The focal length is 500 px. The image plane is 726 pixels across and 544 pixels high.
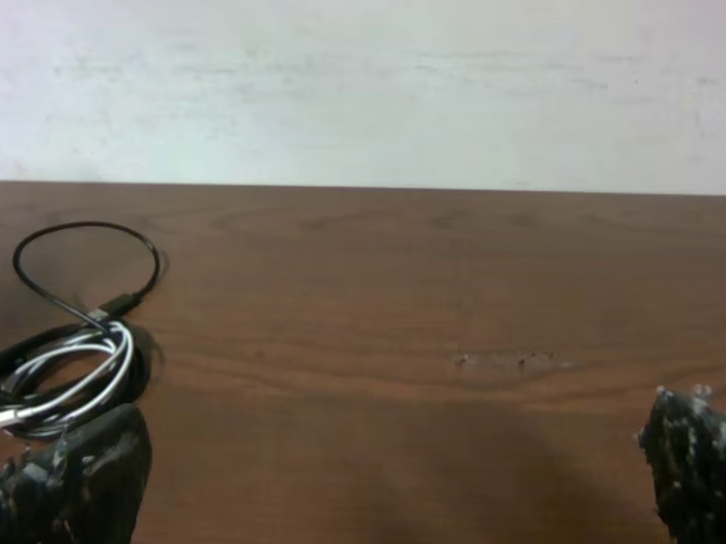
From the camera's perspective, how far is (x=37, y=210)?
590 mm

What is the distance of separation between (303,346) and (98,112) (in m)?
0.440

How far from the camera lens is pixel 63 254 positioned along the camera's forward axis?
497 millimetres

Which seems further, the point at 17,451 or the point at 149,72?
the point at 149,72

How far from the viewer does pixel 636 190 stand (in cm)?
56.2

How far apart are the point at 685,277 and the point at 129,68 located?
2.027 ft

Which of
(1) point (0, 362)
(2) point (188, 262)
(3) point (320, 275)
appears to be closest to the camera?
(1) point (0, 362)

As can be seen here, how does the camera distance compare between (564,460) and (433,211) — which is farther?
(433,211)

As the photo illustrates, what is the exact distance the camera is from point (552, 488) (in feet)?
0.857

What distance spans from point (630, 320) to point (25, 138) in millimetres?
718

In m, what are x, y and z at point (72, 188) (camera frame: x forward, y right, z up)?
(0.640, -0.367, 0.106)

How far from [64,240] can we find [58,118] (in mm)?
194

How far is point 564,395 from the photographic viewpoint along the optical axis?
315 mm

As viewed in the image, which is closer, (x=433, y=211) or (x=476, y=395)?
(x=476, y=395)

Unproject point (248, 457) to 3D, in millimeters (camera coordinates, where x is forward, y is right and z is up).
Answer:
(288, -66, -107)

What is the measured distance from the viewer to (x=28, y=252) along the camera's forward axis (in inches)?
19.81

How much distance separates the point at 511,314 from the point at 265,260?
23.0 centimetres

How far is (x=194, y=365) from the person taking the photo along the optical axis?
0.355 metres

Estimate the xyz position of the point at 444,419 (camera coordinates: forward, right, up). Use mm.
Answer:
(304, 50, -91)

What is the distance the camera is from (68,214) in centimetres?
57.5

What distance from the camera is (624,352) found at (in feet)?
1.130

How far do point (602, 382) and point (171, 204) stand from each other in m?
0.491

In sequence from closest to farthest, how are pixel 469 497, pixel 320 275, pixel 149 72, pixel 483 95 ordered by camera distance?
1. pixel 469 497
2. pixel 320 275
3. pixel 483 95
4. pixel 149 72
